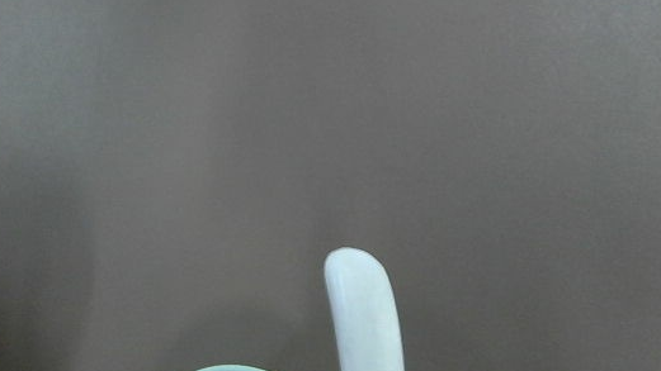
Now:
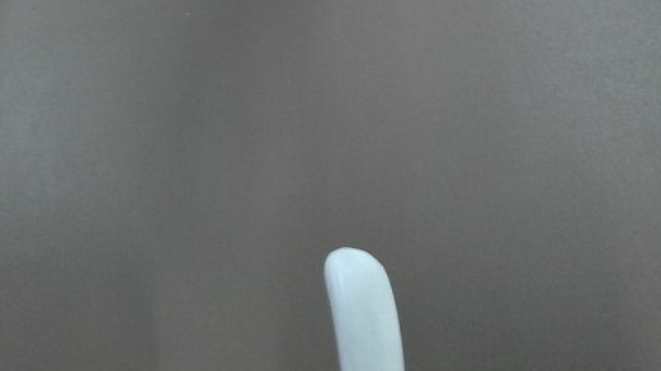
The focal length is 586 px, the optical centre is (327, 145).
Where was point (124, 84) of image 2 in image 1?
[76, 55]
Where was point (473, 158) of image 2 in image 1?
[331, 130]
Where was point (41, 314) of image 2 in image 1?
[12, 238]
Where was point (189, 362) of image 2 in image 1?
[115, 278]
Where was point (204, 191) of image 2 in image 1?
[132, 147]
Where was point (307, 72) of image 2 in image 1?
[215, 52]
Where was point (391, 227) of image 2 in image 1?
[265, 182]
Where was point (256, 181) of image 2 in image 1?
[170, 141]
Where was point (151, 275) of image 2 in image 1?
[91, 211]
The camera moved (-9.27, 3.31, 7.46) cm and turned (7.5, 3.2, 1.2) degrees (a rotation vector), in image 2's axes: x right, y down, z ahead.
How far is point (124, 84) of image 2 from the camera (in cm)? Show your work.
In image 1: (76, 55)
Lens distortion: small
With the camera's turn undone = (76, 55) rotated by (-7.5, -3.2, -1.2) degrees = (38, 137)
Shift in x = 38 - 124 = -86 px
Pixels from centre = 38 - 327 = -289 px
Depth = (focal length * move right - pixels from centre * move ahead) / shift = (586 * (-9.27) - (-289) * 7.46) / (-86) = (-5432.22 - (-2155.94)) / (-86) = -3276.28 / (-86) = 38.1 cm
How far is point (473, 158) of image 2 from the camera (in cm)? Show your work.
In image 1: (331, 130)
Lens distortion: small
With the camera's turn undone = (331, 130) rotated by (-7.5, -3.2, -1.2) degrees = (299, 207)
Shift in x = 299 - 473 = -174 px
Pixels from centre = 299 - 327 = -28 px
Depth = (focal length * move right - pixels from centre * move ahead) / shift = (586 * (-9.27) - (-28) * 7.46) / (-174) = (-5432.22 - (-208.88)) / (-174) = -5223.34 / (-174) = 30.0 cm
